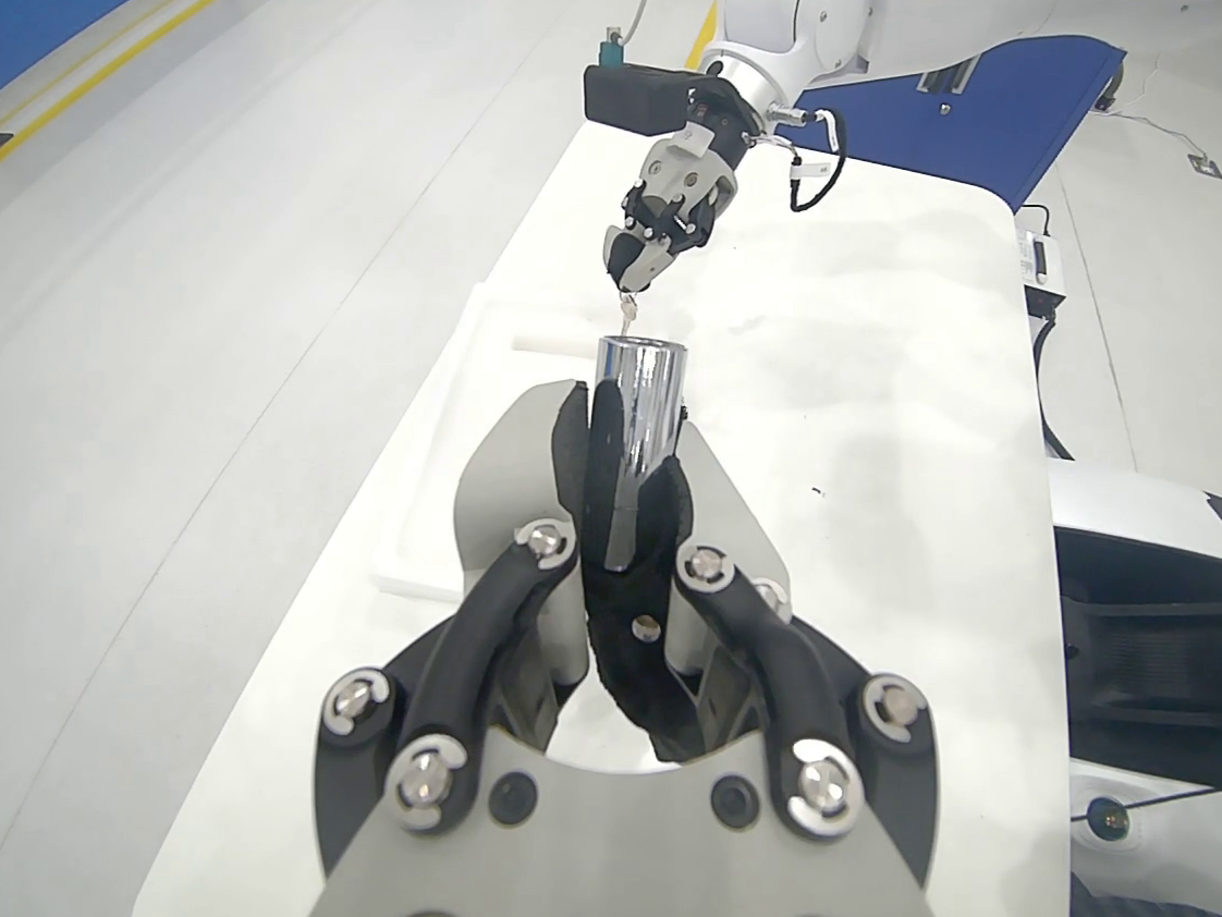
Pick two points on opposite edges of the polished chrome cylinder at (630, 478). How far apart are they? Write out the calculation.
Real size ≈ 5.3 cm
Edges: (622, 568), (643, 337)
Size in pixels = sqrt((643 - 622)^2 + (568 - 337)^2) = 232 px
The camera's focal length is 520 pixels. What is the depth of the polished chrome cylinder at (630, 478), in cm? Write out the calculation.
Depth = focal length * real size / size in pixels = 520 * 5.3 / 232 = 11.9 cm
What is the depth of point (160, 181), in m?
1.63
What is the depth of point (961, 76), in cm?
102.7
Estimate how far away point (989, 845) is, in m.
0.33
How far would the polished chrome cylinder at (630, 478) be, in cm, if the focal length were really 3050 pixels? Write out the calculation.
Depth = focal length * real size / size in pixels = 3050 * 5.3 / 232 = 69.7 cm
